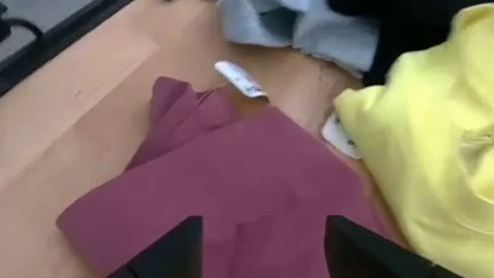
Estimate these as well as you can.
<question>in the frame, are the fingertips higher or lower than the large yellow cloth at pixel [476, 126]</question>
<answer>Lower</answer>
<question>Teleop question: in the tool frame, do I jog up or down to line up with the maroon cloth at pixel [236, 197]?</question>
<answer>Down</answer>
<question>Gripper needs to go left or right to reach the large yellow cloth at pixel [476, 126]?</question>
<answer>Right</answer>
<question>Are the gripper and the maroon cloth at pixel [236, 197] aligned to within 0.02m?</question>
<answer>Nope</answer>
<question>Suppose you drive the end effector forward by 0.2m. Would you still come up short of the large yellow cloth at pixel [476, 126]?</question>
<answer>Nope</answer>
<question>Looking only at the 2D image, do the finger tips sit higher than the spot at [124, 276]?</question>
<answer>Yep</answer>
